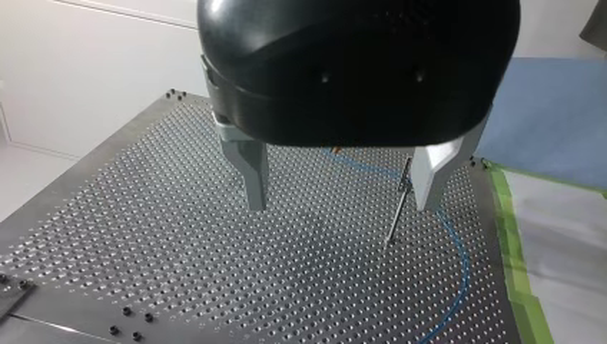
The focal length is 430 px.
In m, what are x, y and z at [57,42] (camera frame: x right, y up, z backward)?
(-0.951, 0.544, -1.657)

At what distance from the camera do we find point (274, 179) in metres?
0.865

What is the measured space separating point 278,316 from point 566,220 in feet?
2.234

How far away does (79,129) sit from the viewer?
6.156 ft

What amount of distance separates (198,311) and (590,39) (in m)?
1.510

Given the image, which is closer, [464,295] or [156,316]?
[156,316]

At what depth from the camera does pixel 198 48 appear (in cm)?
155.1

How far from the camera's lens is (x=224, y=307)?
0.593 metres

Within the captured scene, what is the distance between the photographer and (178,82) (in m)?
1.644

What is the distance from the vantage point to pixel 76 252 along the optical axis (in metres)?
0.631

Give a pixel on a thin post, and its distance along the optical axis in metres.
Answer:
(400,205), 0.725 metres

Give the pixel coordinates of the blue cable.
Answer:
[460,248]

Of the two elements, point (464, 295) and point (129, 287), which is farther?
point (464, 295)

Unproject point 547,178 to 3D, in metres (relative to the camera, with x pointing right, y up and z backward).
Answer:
(0.581, 0.017, -1.061)

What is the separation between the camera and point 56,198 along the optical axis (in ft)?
2.367

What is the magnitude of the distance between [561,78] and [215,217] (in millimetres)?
1152

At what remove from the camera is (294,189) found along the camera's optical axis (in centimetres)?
84.8

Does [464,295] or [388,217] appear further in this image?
[388,217]

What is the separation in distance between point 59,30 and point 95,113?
33.9 cm
